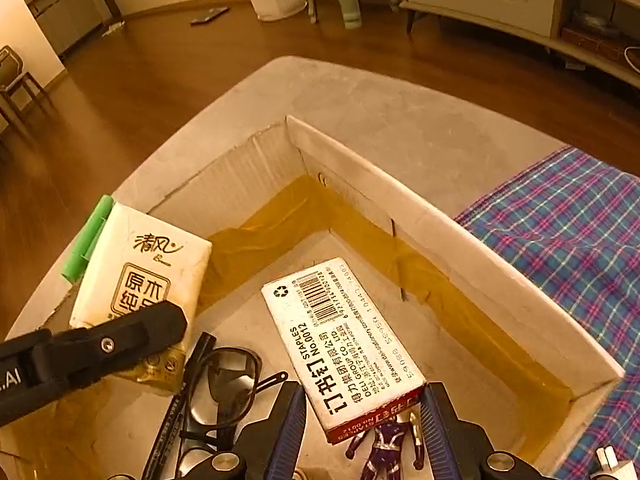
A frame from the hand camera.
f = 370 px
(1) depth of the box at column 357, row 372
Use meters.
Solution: Looks like 0.118 meters.
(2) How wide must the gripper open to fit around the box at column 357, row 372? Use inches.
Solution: Looks like 1.4 inches.
